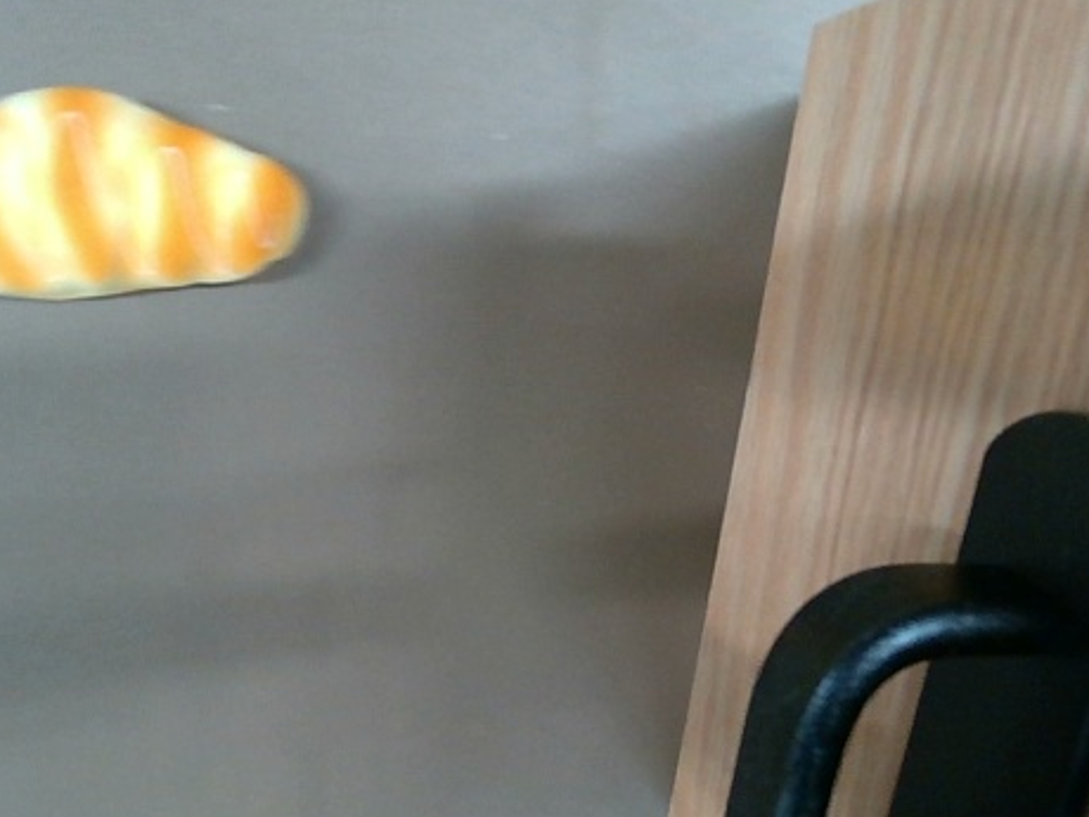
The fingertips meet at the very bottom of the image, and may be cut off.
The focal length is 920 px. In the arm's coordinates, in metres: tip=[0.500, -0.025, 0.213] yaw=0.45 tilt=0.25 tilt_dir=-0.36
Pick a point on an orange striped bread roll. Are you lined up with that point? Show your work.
Orange striped bread roll: pixel (69, 195)
Going straight down, the gripper lands at: (395, 467)
Gap right in the image ~ -0.094 m
Gap up in the image ~ 0.103 m
Image right, in the arm's axes = (cos(yaw), sin(yaw)) = (cos(0.45), sin(0.45)) = (0.900, 0.435)
Image up, in the arm's axes = (-sin(yaw), cos(yaw)) = (-0.435, 0.900)
Move = gap right * image right + gap up * image up = -0.094 * (0.900, 0.435) + 0.103 * (-0.435, 0.900) = (-0.129, 0.052) m
Goal = tip + move = (0.500, -0.025) + (-0.129, 0.052) = (0.371, 0.027) m
Length of the move = sqrt((-0.129)**2 + 0.052**2) = 0.139 m
Lined up (within 0.02 m)? 0.139 >= 0.02, so no
